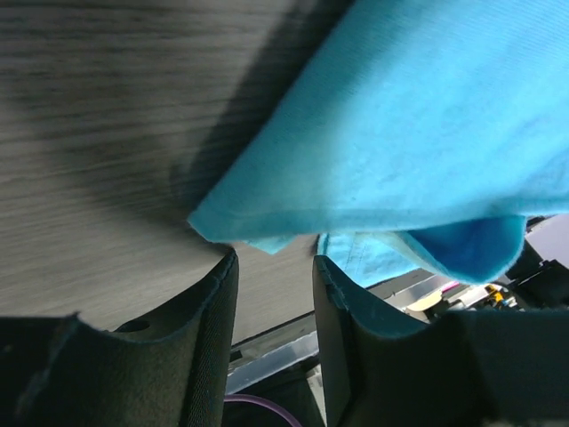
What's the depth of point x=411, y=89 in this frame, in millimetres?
71 millimetres or so.
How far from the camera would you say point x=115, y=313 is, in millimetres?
About 145 millimetres from the camera.
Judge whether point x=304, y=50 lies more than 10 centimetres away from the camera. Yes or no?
No.
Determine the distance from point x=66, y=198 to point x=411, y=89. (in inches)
Looks like 3 inches.
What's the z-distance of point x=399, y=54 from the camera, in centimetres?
Maybe 6 centimetres.
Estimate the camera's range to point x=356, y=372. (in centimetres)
I'd say 6 centimetres.
